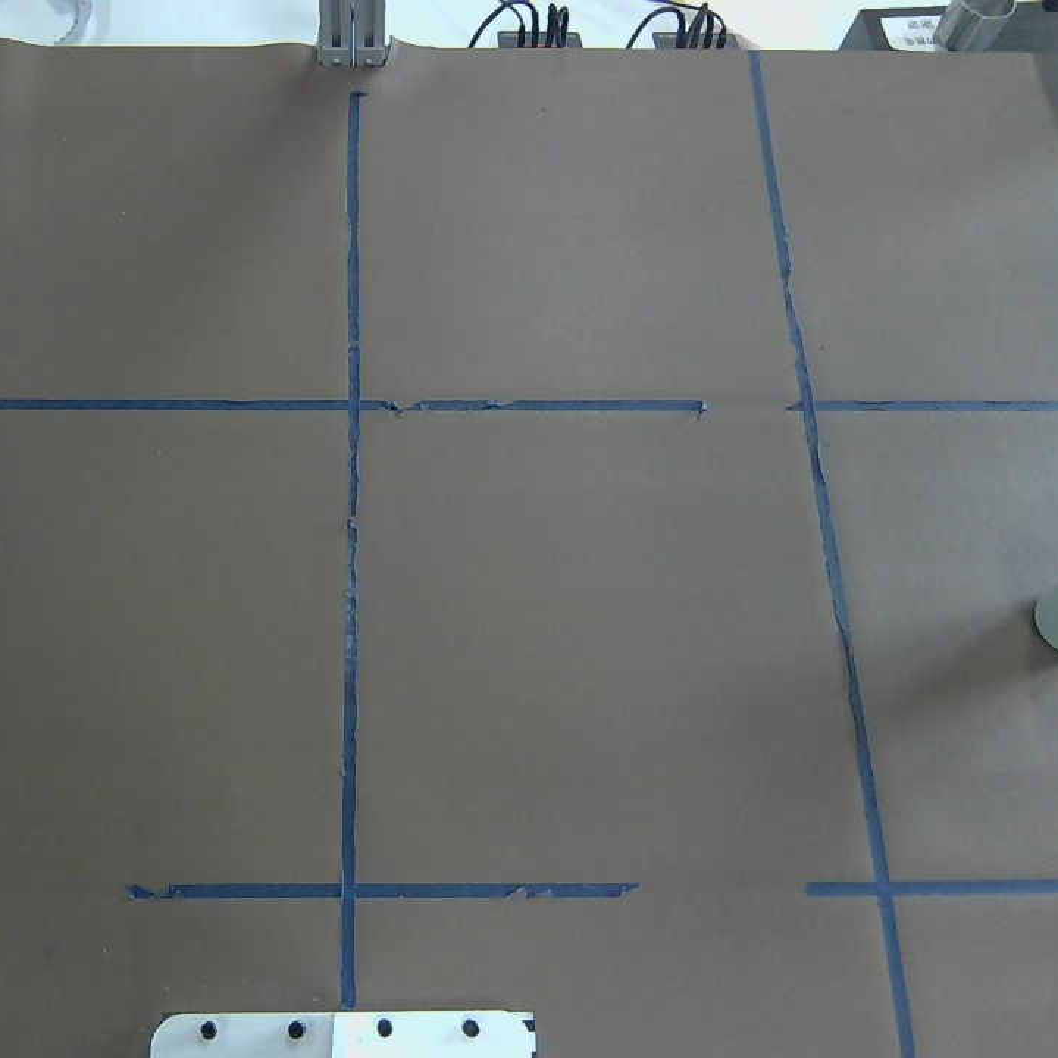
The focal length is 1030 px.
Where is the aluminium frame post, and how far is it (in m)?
(350, 33), 0.990 m
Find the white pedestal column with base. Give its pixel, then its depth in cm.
(266, 1033), 71.0 cm
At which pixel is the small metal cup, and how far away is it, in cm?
(960, 28), 107.7 cm
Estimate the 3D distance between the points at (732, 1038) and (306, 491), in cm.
51.7
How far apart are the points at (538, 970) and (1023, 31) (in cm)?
107.8
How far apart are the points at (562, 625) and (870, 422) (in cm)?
33.5
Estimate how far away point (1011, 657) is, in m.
0.82
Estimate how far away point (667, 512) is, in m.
0.86
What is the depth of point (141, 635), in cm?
82.4
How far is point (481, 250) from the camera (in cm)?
95.5
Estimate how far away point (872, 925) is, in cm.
75.2
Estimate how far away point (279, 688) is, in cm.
80.8
